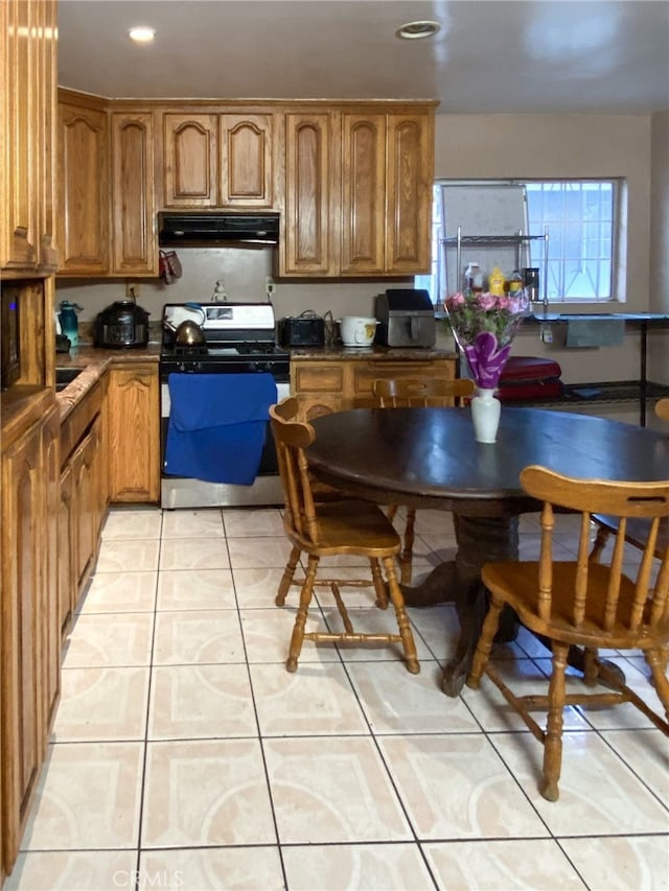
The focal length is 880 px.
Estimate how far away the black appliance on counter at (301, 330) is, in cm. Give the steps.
Opposite edges: (277, 332), (325, 332)
True size ~ 27.2 cm
Size in the image = 325 - 277 = 48 px
Distance = focal length * true size / size in the image = 880 * 27.2 / 48 = 498.7 cm
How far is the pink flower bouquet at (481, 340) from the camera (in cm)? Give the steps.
Opposite edges: (486, 291), (486, 390)
True size ~ 29.2 cm
Size in the image = 390 - 291 = 99 px
Distance = focal length * true size / size in the image = 880 * 29.2 / 99 = 259.6 cm
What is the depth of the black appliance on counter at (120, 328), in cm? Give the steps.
Opposite edges: (92, 324), (149, 324)
True size ~ 31.0 cm
Size in the image = 149 - 92 = 57 px
Distance = focal length * true size / size in the image = 880 * 31.0 / 57 = 478.6 cm
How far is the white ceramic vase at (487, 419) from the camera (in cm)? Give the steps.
Opposite edges: (485, 388), (485, 444)
True size ~ 17.8 cm
Size in the image = 444 - 388 = 56 px
Distance = focal length * true size / size in the image = 880 * 17.8 / 56 = 279.7 cm
